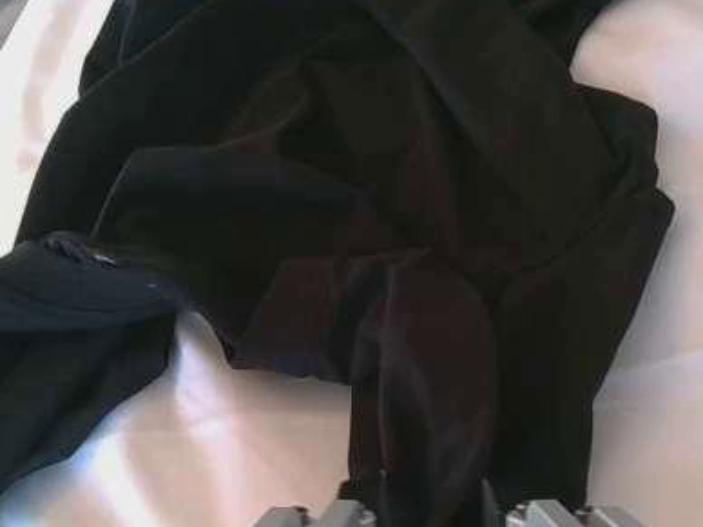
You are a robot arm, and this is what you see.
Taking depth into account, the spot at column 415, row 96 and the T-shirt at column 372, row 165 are 4 cm apart.
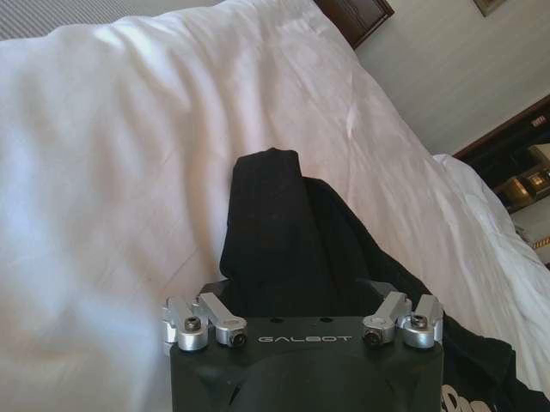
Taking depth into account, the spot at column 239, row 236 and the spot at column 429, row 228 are 52 cm apart.
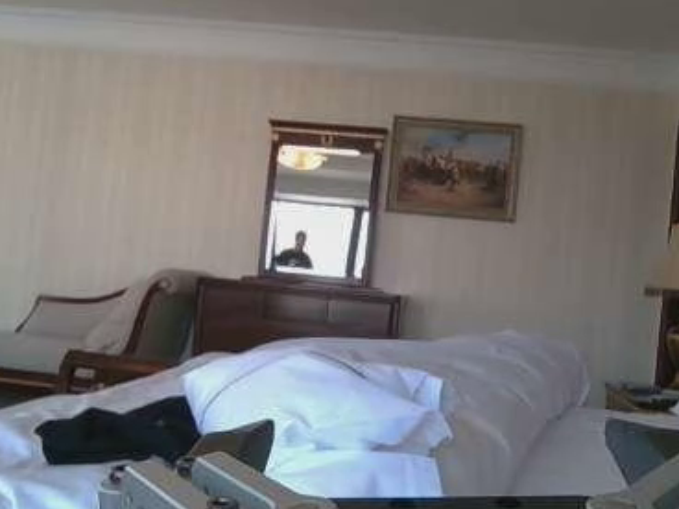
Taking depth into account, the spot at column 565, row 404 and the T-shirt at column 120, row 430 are 146 cm apart.
